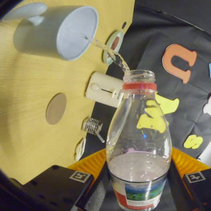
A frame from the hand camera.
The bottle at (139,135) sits 0.083 m from the camera.
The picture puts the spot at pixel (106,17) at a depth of 0.291 m.
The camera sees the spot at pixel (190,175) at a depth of 0.052 m.
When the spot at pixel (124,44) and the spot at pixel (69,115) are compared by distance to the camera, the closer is the spot at pixel (69,115).
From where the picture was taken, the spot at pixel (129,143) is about 0.084 m away.
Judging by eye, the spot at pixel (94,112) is 0.881 m from the camera.
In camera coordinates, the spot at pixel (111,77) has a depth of 0.461 m.
